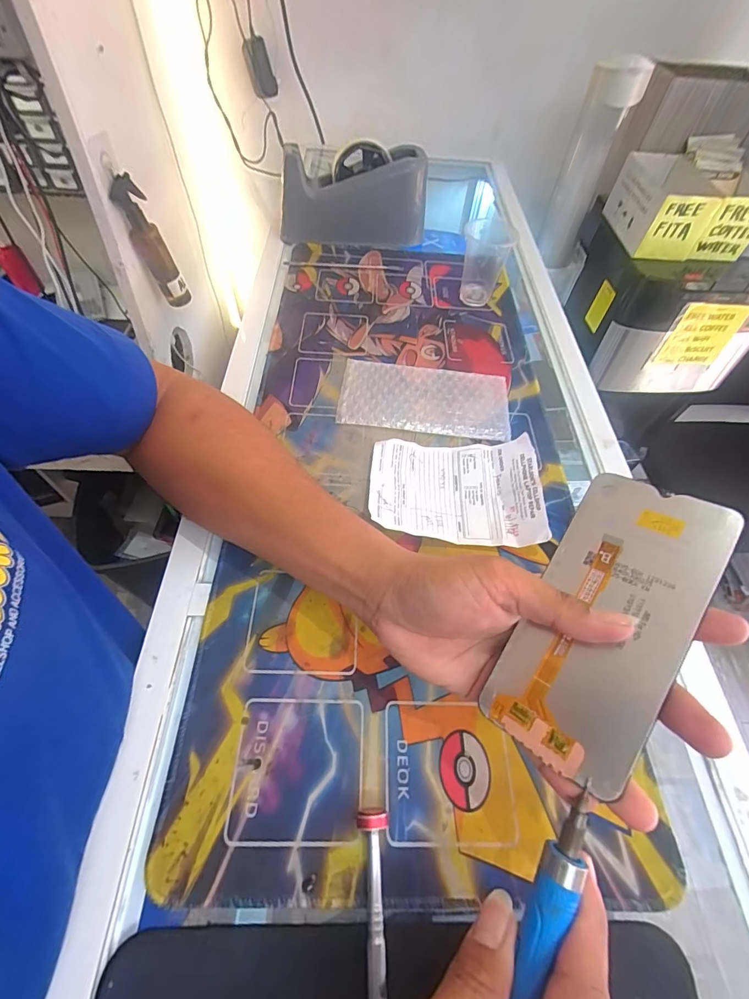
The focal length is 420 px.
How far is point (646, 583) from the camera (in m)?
0.213
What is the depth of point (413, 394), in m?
0.423
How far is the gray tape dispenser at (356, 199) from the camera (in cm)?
57.3
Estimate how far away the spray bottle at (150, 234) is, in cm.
60.8
